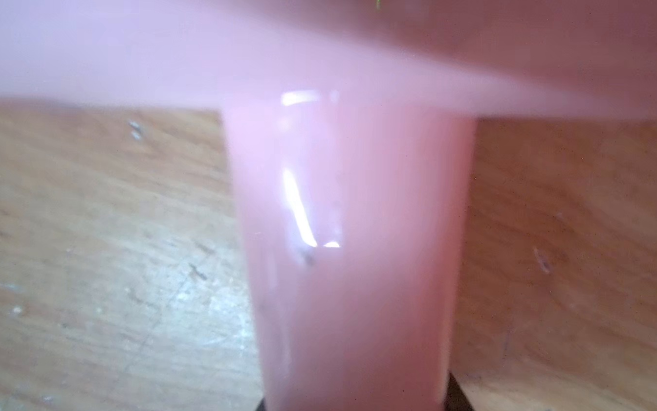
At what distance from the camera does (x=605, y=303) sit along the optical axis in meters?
0.084

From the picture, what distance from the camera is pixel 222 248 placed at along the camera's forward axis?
95 mm

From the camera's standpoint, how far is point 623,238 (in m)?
0.078

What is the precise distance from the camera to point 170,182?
92 mm

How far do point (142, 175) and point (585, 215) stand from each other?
0.116 metres

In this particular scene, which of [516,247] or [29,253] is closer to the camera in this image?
[516,247]

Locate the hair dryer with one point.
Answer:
[352, 285]

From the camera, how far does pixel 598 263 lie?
81 mm

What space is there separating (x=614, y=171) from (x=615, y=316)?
3.9 cm

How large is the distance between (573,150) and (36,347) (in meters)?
0.163

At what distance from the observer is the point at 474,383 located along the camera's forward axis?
0.096 m

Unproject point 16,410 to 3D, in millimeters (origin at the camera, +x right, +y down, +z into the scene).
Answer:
(-101, 62, 122)

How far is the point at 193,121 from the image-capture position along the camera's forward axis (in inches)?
3.40

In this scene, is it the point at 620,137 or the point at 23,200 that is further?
the point at 23,200

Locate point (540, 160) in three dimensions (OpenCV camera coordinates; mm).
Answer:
(53, -11, 76)

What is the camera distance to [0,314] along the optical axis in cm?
11.2

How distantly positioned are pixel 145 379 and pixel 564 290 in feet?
0.418
